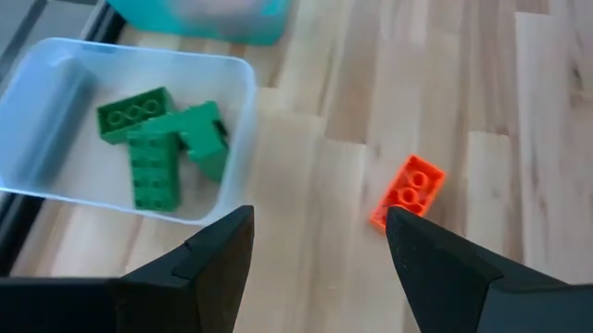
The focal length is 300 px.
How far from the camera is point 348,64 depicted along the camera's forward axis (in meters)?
0.293

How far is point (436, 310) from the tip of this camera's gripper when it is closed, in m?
0.045

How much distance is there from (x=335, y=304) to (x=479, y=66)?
25.5cm

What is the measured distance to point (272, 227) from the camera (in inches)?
9.75

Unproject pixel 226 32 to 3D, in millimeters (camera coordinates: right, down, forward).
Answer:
(-72, -136, 296)

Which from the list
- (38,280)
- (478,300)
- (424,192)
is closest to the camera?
(38,280)

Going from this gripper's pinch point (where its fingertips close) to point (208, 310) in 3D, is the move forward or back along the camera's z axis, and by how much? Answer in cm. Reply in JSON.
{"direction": "back", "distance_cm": 4.7}

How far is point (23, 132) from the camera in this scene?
23.6 cm

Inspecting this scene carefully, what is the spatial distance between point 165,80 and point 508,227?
33.2cm

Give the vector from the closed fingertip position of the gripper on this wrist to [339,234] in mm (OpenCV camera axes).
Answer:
(23, 34, 133)

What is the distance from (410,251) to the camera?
9.0 cm

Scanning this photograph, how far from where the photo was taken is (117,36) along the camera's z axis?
1.042ft

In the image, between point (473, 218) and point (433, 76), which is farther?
point (433, 76)

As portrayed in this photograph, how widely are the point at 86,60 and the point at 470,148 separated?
34.3cm

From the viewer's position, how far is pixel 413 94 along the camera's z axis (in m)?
0.279

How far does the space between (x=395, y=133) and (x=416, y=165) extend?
43mm

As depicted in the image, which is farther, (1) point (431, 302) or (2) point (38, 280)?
(1) point (431, 302)

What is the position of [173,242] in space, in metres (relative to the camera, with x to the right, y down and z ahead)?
(-0.104, 0.061, 0.248)

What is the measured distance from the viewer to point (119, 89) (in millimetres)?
288

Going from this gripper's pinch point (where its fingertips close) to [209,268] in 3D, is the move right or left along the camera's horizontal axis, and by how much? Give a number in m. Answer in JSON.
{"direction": "left", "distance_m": 0.029}

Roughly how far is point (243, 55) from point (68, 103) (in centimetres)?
16.7

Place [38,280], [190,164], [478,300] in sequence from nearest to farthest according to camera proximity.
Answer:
[38,280] < [478,300] < [190,164]

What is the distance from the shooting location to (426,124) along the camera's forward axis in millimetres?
269

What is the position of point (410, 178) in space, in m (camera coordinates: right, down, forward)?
(0.087, 0.007, 0.232)

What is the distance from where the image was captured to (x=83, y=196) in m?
0.262

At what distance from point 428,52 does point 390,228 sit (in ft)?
0.825
